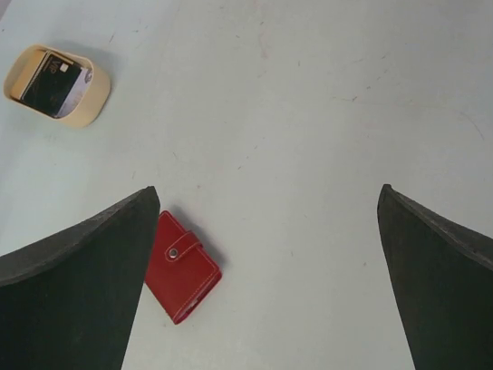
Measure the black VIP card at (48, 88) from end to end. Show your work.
Real span ≈ 8.8 cm
Endpoints: (37, 109), (65, 59)
Apparent span = √((65 − 37)² + (109 − 59)²) = 57 px
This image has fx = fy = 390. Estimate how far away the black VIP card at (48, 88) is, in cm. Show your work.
Distance from the camera = focal length × real span ÷ apparent span = 390 × 8.8 ÷ 57 = 60.2 cm
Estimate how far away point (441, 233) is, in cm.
9.7
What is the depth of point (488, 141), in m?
0.381
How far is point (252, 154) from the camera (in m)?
0.468
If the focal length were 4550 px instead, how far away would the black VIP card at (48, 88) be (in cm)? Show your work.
Distance from the camera = focal length × real span ÷ apparent span = 4550 × 8.8 ÷ 57 = 702.5 cm
